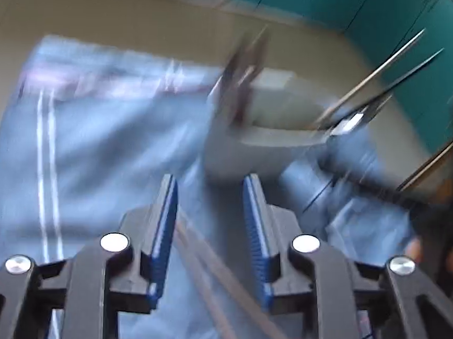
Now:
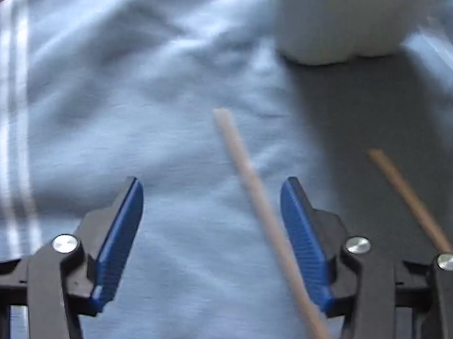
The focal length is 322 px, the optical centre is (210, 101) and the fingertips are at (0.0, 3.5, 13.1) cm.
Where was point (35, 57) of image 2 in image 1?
[61, 144]
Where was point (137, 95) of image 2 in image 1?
[125, 181]
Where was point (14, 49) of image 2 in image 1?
[47, 136]
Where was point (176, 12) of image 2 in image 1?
[151, 135]
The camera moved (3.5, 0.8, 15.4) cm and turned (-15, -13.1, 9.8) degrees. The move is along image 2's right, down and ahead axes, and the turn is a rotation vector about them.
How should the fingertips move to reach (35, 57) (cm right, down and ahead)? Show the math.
In image 1: (61, 144)
Lens distortion: large, but it mostly cancels out here
Without the rotation = (61, 144) rotated by (15, 13.1, -9.8) degrees = (146, 76)
Disparity in x = 146 − 35 = 111 px
Pixels from centre = 146 − 210 = -64 px
Depth = (focal length × move right − pixels from centre × move ahead) ÷ disparity = (322 × 3.5 − (-64) × 15.4) ÷ 111 = (1127 − (-985.6)) ÷ 111 = 2112.6 ÷ 111 = 19.0 cm
Right of the camera ≈ -11.7 cm
Down from the camera ≈ -3.0 cm
From the fingertips = (right, down, depth) − fingertips = (-11.7, -3.0, 19.0) − (0.0, 3.5, 13.1) = (-11.7, -6.5, 5.9) cm
Would closing now pinch that exact spot? no
